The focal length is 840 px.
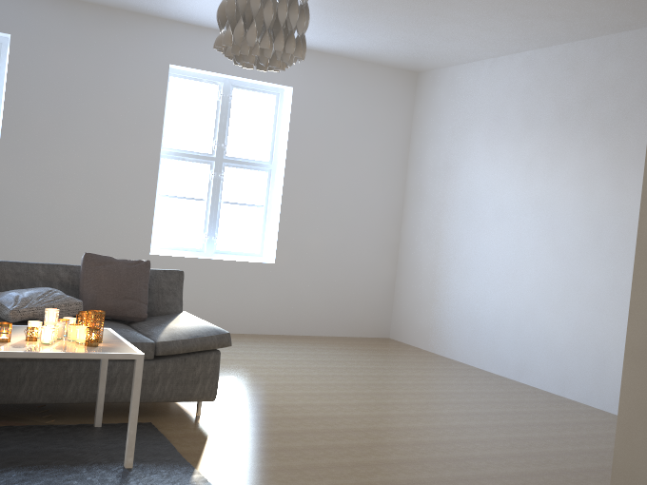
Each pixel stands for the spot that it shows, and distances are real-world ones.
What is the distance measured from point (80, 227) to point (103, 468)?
4.03 metres

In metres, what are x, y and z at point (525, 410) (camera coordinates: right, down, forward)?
(1.40, 1.16, 5.76)

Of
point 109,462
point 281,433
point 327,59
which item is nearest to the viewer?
point 109,462

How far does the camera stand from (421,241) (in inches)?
331

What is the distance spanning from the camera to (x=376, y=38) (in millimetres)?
7342

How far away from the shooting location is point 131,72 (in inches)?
296

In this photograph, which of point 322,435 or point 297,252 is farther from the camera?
point 297,252

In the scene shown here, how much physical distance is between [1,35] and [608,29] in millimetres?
4895

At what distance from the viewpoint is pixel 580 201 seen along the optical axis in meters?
6.38

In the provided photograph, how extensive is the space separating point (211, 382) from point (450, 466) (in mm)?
1400

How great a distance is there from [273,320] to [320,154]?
1.68 meters

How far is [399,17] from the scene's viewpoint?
651 cm

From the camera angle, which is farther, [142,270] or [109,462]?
[142,270]

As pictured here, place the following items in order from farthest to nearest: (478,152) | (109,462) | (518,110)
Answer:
(478,152) > (518,110) > (109,462)

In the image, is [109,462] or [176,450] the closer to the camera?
[109,462]

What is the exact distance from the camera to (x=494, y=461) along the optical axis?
437 centimetres

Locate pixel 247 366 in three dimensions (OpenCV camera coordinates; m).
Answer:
(-0.57, 0.94, 6.44)

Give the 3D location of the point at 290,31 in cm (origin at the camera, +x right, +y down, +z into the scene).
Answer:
(-13, -84, 336)

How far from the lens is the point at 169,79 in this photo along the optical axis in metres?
7.91

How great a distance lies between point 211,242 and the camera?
26.7ft

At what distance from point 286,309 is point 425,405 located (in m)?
2.91

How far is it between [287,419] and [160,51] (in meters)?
4.03

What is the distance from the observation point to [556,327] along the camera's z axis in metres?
6.53
